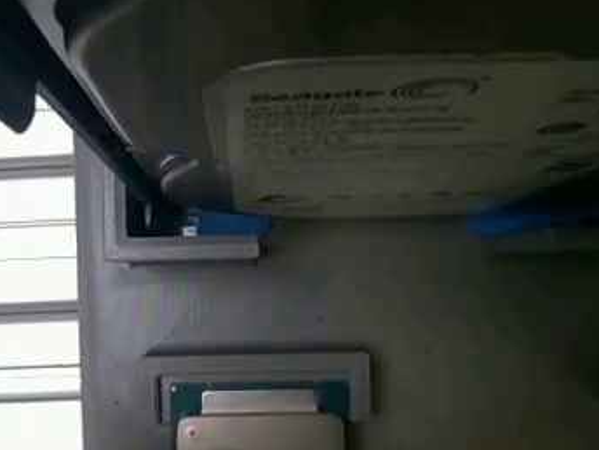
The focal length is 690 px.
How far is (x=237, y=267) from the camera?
180 mm

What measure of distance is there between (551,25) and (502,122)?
0.029 meters

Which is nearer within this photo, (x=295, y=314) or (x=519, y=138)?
(x=519, y=138)

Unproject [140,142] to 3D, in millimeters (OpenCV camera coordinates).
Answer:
(-20, -10, 85)

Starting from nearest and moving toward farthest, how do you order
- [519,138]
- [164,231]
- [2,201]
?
[519,138] → [164,231] → [2,201]

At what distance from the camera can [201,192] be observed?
0.126 metres

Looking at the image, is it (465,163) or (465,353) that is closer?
(465,163)

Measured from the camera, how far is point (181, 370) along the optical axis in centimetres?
16.8

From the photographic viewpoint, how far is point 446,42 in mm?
60

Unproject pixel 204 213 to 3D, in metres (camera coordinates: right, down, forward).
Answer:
(-0.023, -0.003, 0.168)

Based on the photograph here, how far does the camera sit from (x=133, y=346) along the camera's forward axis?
0.176m

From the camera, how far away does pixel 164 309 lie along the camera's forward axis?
0.177 m

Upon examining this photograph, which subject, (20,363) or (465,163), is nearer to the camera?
(465,163)

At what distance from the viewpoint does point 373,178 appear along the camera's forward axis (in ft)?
0.395

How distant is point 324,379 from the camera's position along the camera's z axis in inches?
6.71

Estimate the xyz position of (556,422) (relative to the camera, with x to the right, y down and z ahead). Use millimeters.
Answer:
(67, 52, 185)

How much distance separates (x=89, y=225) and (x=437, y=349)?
97 mm

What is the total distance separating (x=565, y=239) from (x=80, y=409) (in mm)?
130

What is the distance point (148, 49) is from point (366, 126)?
0.035 m

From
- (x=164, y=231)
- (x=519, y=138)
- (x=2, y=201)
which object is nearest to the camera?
(x=519, y=138)

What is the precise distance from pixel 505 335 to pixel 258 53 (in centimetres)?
14.5

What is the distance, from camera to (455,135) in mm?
91

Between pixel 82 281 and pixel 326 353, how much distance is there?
2.63 inches
